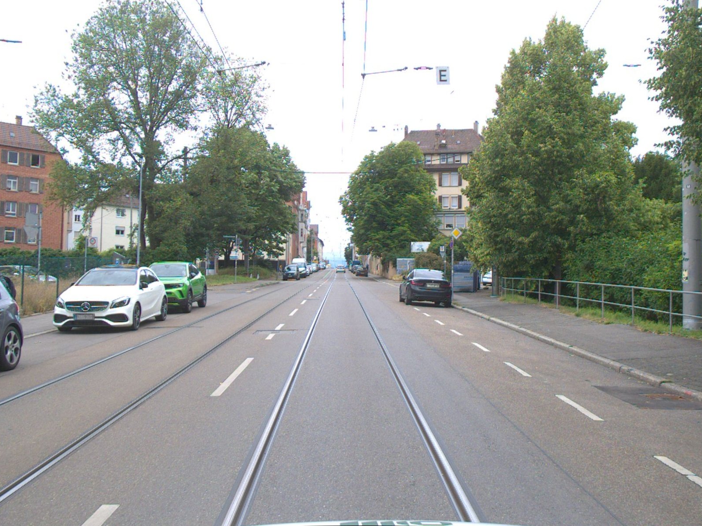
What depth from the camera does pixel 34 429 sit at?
21.7 feet

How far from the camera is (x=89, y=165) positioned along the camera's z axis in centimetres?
4803

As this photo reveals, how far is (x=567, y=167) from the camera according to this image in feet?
82.7

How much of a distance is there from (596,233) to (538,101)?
17.4 feet

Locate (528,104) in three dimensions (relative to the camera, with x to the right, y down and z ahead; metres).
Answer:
(6.53, -5.56, 25.94)

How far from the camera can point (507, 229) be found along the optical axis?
25055mm

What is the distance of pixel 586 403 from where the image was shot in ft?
28.0

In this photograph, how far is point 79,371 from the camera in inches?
394

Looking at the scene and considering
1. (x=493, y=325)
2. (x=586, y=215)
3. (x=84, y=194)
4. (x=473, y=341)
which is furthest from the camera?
(x=84, y=194)

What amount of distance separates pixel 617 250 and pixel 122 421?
62.8 feet

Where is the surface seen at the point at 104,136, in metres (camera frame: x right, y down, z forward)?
(-17.06, -8.35, 49.24)

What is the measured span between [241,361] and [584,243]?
1587 centimetres

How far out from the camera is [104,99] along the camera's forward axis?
49.6 m

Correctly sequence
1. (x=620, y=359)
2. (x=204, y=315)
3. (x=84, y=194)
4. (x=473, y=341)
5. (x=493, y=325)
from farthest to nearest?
1. (x=84, y=194)
2. (x=204, y=315)
3. (x=493, y=325)
4. (x=473, y=341)
5. (x=620, y=359)

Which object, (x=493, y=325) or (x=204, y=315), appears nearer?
(x=493, y=325)

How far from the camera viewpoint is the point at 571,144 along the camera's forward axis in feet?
82.8

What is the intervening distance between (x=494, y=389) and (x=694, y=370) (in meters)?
3.65

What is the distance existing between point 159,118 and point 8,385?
140ft

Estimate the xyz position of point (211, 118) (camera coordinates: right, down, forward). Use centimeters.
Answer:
(-1019, -1007, 5178)

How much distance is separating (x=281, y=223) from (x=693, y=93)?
67.7 meters

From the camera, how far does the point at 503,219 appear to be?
84.7 ft

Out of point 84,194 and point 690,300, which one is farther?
point 84,194
